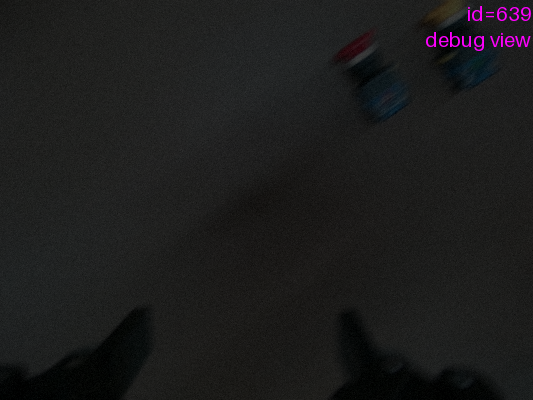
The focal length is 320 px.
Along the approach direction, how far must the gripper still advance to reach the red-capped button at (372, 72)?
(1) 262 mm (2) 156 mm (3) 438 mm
2
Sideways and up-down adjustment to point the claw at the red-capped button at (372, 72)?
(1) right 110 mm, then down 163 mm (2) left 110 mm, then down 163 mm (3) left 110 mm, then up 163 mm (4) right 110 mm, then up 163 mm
4
